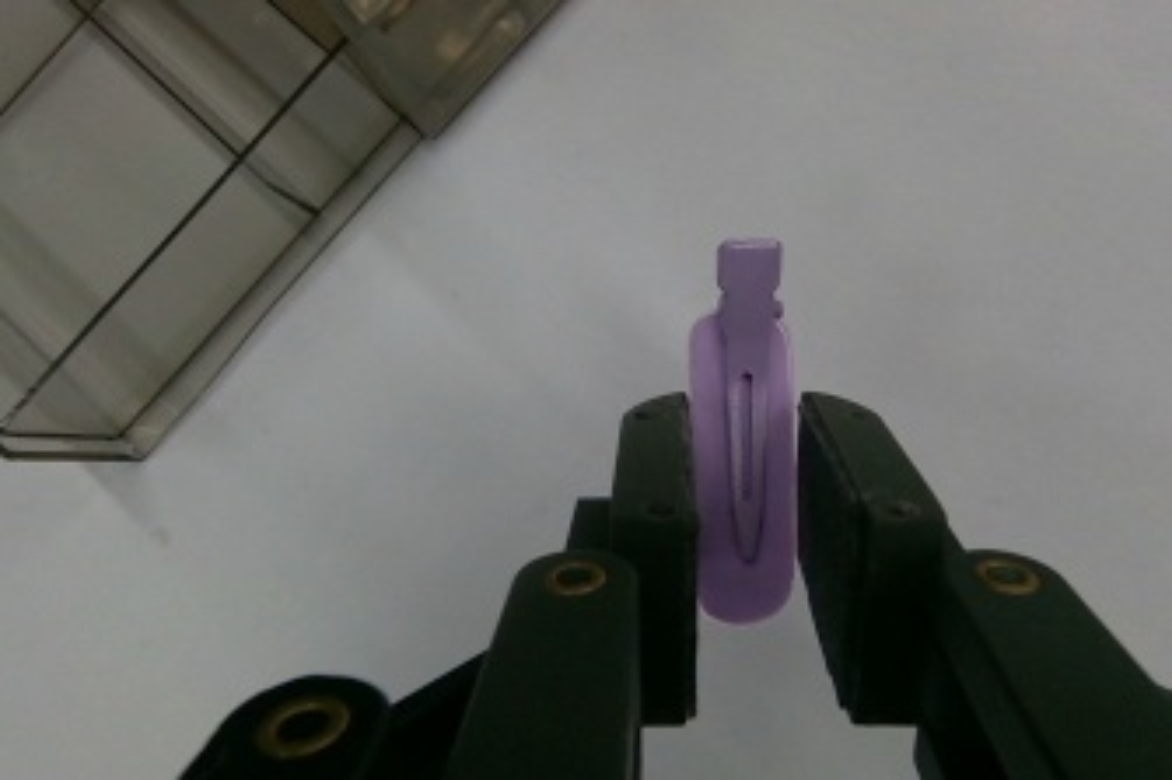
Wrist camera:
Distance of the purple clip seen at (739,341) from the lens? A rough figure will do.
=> I'd estimate 4 inches.
